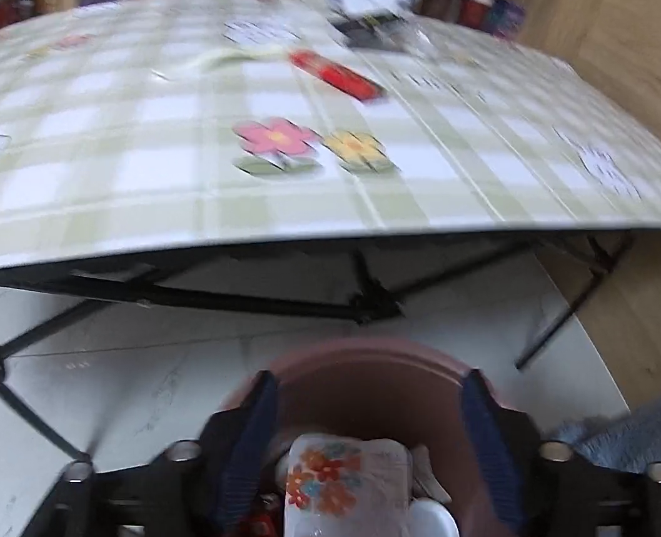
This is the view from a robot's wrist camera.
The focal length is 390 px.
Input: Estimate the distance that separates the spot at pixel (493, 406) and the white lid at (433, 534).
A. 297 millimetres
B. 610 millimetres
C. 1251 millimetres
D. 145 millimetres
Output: A
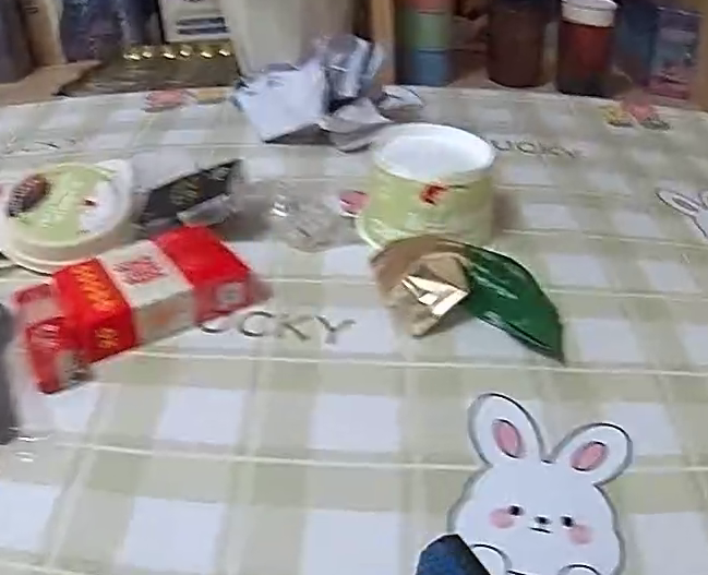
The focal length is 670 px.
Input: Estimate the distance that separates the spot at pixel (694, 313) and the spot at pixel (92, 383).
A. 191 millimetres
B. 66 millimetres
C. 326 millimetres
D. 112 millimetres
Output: C
